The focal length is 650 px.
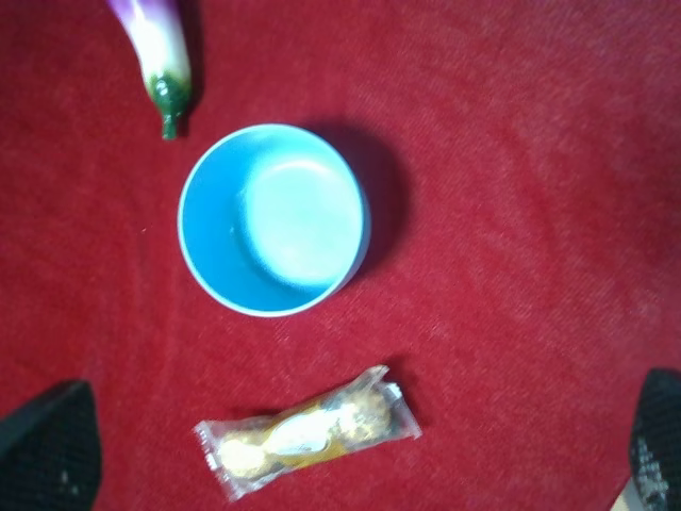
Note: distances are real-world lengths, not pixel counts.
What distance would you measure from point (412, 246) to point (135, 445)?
0.790 ft

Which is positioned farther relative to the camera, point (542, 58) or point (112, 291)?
point (112, 291)

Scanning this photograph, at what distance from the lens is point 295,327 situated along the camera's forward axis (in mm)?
432

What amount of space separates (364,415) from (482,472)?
0.083 metres

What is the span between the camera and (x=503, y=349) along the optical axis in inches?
15.66

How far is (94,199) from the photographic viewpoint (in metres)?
0.473

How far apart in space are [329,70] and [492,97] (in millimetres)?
108

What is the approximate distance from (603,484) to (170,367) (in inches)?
11.31

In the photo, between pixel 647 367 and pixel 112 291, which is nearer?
pixel 647 367

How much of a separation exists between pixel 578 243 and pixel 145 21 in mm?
308

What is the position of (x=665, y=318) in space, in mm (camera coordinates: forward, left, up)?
(377, -188, -38)

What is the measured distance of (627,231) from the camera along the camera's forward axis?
383 mm

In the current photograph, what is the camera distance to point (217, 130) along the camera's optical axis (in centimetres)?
45.0

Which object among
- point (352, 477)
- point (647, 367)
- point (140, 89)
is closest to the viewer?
point (647, 367)

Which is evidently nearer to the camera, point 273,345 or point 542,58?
point 542,58

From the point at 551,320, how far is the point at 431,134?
0.137m

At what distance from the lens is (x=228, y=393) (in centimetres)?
44.3

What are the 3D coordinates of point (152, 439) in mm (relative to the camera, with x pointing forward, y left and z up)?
(457, 131, -131)

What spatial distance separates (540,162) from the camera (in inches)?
15.59

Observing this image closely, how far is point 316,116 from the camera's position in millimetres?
432

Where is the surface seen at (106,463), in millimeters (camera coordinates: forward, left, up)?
(466, 166, -150)

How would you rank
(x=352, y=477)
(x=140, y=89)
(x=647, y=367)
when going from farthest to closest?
(x=140, y=89) → (x=352, y=477) → (x=647, y=367)

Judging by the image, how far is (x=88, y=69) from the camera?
1.562 feet
